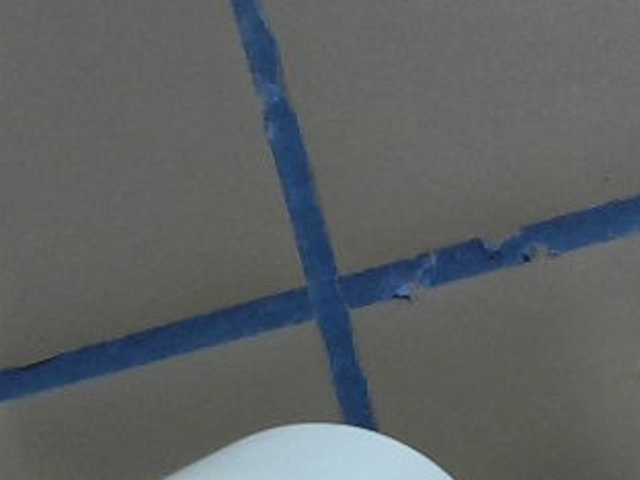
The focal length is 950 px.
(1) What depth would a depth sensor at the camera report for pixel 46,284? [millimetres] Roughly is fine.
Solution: about 294 mm
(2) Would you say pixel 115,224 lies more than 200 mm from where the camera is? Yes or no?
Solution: yes
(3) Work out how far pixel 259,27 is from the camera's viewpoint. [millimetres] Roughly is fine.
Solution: about 276 mm
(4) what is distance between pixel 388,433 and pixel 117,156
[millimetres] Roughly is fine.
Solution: about 114 mm
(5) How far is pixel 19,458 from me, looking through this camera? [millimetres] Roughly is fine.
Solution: about 296 mm
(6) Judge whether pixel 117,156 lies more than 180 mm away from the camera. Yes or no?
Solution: yes
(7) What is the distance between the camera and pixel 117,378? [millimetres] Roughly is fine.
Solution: about 287 mm
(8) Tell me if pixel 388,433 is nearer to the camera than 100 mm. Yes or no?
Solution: no
